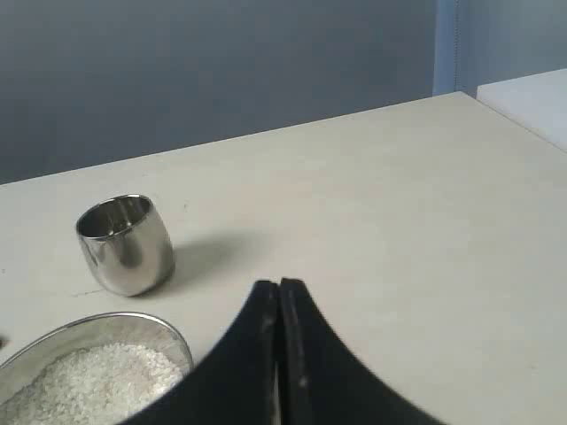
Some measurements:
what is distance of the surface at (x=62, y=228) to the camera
0.532 m.
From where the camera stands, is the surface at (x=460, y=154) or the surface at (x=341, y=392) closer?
The surface at (x=341, y=392).
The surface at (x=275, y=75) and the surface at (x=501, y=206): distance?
0.534 m.
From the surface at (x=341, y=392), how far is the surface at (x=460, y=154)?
0.517 m.
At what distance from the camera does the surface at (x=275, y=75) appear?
0.852 m.
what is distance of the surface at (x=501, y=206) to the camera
0.436 m.
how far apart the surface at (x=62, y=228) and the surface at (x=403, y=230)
0.398 m.
